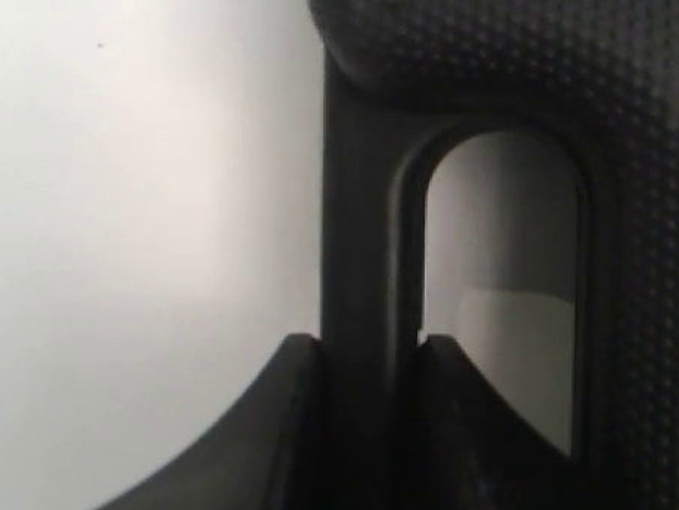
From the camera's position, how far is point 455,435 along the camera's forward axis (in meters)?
0.086

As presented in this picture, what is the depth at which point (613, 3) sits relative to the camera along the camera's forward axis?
0.085m

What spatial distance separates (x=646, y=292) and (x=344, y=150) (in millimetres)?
44

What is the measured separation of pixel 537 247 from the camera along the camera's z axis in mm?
134

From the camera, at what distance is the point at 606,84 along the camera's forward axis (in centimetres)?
8.6

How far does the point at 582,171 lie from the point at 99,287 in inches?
4.09

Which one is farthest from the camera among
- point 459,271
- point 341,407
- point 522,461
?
point 459,271

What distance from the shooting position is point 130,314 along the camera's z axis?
15.5 centimetres

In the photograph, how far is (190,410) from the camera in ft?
0.502

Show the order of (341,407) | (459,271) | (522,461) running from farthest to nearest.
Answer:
(459,271), (341,407), (522,461)

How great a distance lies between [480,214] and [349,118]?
4.2 centimetres

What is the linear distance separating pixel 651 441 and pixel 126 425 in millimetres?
107

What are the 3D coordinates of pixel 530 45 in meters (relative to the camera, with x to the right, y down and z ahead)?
(0.023, -0.025, 0.087)

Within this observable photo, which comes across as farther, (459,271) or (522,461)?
(459,271)

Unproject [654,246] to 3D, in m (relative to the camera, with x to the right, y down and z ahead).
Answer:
(0.038, -0.001, 0.089)

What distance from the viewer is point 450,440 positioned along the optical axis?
0.087 metres

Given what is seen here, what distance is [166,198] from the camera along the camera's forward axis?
0.497 ft

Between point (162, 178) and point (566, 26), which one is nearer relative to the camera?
point (566, 26)

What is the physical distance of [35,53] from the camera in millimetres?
157

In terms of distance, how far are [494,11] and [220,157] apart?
7.5 cm

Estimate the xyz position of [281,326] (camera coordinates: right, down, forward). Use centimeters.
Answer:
(-1.1, 1.4, 14.7)

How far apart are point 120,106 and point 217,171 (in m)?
0.025

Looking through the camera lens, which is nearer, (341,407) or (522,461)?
(522,461)
